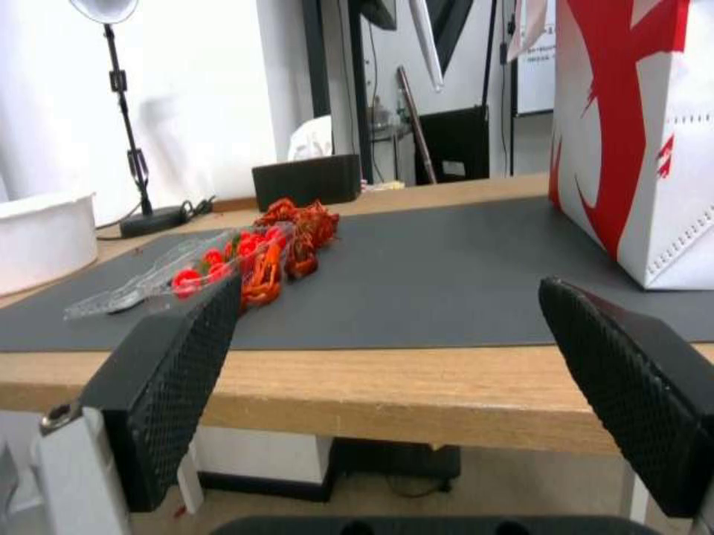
1. What is the distance between the camera and the point at (459,497) in m?
The distance between the lens and the point at (459,497) is 1.123 meters.
2. Is it the point at (320,276) or the point at (70,42) that's closer to the camera?
Looking at the point at (320,276) and the point at (70,42), the camera sits closer to the point at (320,276).
3. Which lies at a shorter distance from the camera: the point at (45,177) or the point at (407,413)?
Of the point at (45,177) and the point at (407,413), nearest the camera position is the point at (407,413).
4. ok so the point at (654,368) and the point at (545,481), which one is further away from the camera in this shot
Between the point at (654,368) and the point at (545,481), the object deeper in the scene is the point at (545,481).
5. need distance the point at (407,413) to the point at (459,497)
(in m)
As the crow flies, the point at (407,413) to the point at (459,497) is 1.067 meters.
6. What's the spatial distance between the point at (545,481) and the point at (45,177) in m?
Measured in 3D, the distance from the point at (545,481) to the point at (45,177) is 1.715 meters.
